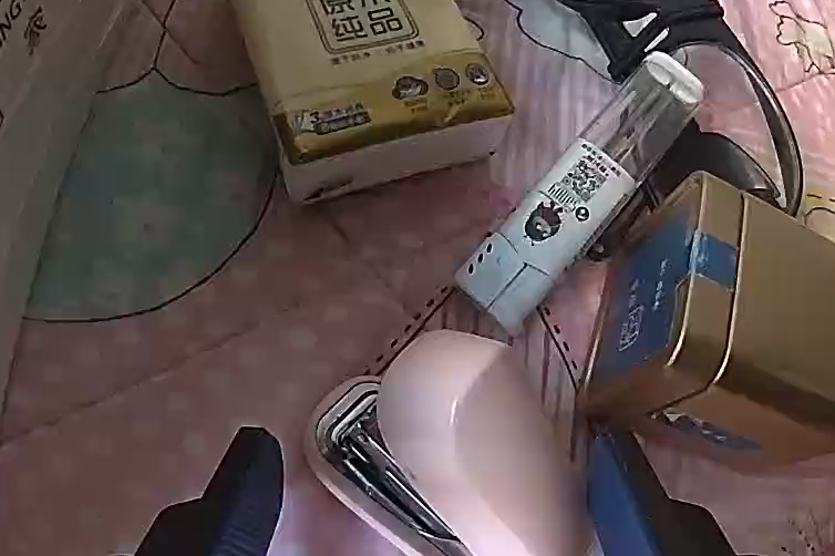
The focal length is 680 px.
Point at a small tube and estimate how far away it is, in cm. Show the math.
Position in the image: (511, 271)
Opposite edges: (555, 164), (615, 214)
Size in pixels = sqrt((615 - 555)^2 + (214 - 164)^2) = 78 px
Physical size ≈ 1.8 cm
Depth = focal length * physical size / size in pixels = 680 * 1.8 / 78 = 15.7 cm
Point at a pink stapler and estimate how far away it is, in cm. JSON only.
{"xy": [443, 452], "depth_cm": 11.5}
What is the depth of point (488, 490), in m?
0.114
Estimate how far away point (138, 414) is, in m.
0.132
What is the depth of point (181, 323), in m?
0.141
